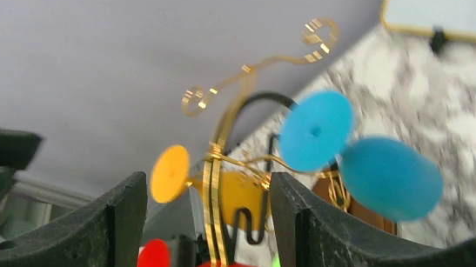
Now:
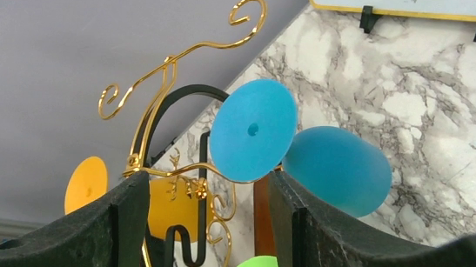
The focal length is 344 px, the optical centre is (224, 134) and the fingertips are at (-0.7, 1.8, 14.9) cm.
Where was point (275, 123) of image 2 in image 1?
[336, 128]
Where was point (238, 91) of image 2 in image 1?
[304, 99]
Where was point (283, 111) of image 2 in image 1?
[344, 119]
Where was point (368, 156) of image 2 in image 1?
[420, 167]
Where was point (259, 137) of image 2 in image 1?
[321, 139]
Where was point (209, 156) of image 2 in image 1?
[274, 154]
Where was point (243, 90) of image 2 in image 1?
[309, 98]
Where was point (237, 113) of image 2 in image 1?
[303, 117]
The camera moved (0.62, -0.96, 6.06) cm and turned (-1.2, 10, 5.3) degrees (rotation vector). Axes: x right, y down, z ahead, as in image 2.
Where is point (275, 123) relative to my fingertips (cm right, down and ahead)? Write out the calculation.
Same point in image 1: (336, 128)
Lens distortion: small
With the camera's turn undone = (336, 128) rotated by (1.2, -10, -5.3) degrees = (271, 114)
Parallax in y = 114 - 123 = -9 px, too small to triangulate
Depth by eye ~ 22.8 cm
Right of the camera = (x - centre x) * depth / focal length = (275 - 224) * 22.8 / 344 = 3.4 cm
Down from the camera = (y - centre y) * depth / focal length = (123 - 134) * 22.8 / 344 = -0.7 cm
From the fingertips = (right, down, depth) - fingertips = (3.4, -0.7, 22.8) - (-0.7, 1.8, 14.9) = (4.1, -2.5, 7.9) cm
Between the fingers? no
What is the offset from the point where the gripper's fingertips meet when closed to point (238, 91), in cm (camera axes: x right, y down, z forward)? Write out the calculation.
Same point in image 1: (304, 99)
Lens distortion: small
With the camera's turn undone = (304, 99) rotated by (1.2, -10, -5.3) degrees = (239, 88)
Parallax in y = 88 - 91 = -3 px, too small to triangulate
Depth by eye ~ 26.0 cm
Right of the camera = (x - centre x) * depth / focal length = (238 - 224) * 26.0 / 344 = 1.1 cm
Down from the camera = (y - centre y) * depth / focal length = (91 - 134) * 26.0 / 344 = -3.2 cm
From the fingertips = (right, down, depth) - fingertips = (1.1, -3.2, 26.0) - (-0.7, 1.8, 14.9) = (1.8, -5.0, 11.1) cm
Between the fingers? no
